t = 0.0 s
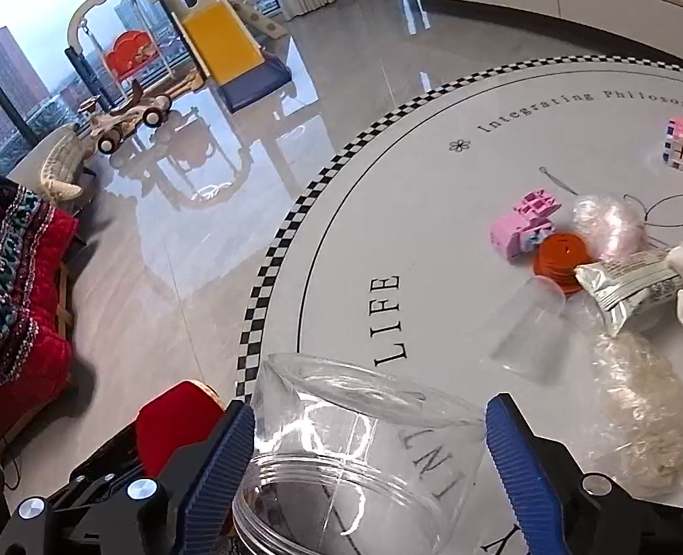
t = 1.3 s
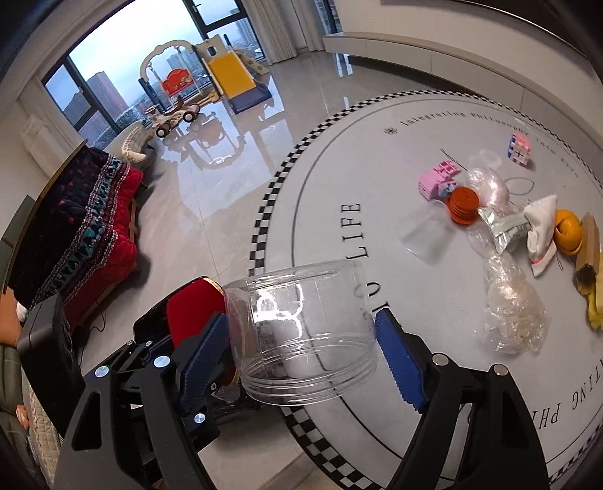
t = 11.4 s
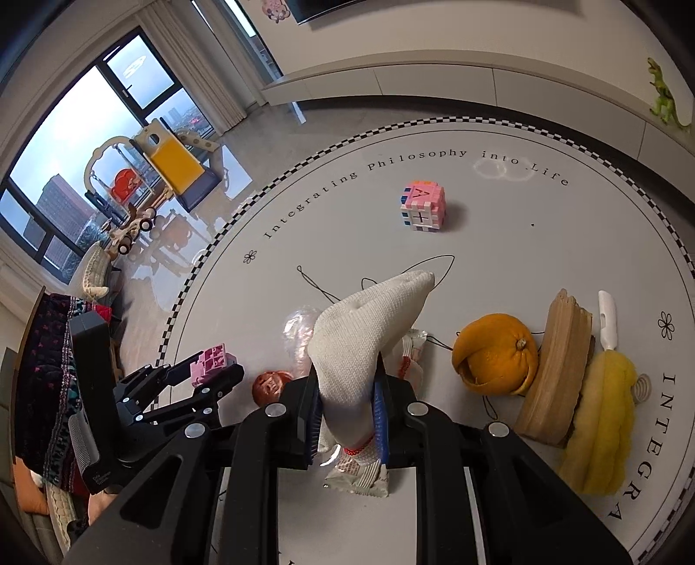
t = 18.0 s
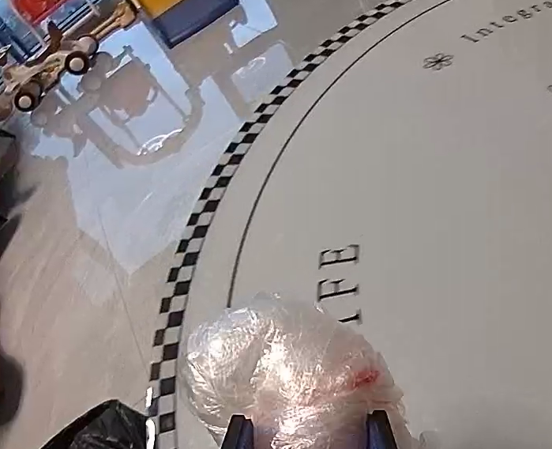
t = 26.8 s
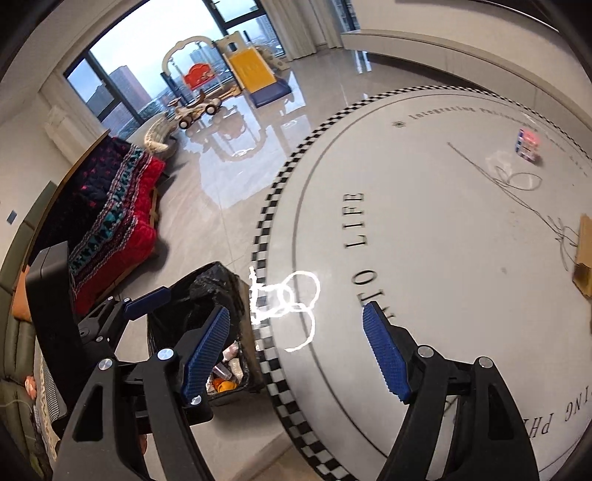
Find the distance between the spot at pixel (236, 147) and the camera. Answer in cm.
I'd estimate 134.9 centimetres.
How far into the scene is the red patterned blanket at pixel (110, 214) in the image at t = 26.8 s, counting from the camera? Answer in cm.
Estimated at 73.4 centimetres.
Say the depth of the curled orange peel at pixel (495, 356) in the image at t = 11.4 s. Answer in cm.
Close to 14.2 centimetres.
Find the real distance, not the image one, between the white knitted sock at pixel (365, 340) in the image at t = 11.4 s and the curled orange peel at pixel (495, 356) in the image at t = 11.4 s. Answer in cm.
That's roughly 9.1 centimetres.
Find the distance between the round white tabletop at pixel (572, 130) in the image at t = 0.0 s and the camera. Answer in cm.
Around 37.5 centimetres.
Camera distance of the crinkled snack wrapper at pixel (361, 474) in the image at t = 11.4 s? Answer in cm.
15.8 centimetres, roughly.
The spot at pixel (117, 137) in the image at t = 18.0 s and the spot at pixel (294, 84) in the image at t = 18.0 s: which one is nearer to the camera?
That would be the spot at pixel (294, 84) in the image at t = 18.0 s.
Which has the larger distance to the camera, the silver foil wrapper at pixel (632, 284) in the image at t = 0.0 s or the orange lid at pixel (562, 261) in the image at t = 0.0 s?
That's the orange lid.
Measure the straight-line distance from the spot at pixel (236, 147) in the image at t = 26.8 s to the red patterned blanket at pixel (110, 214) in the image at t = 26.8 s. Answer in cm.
Best guess: 90.7 centimetres.
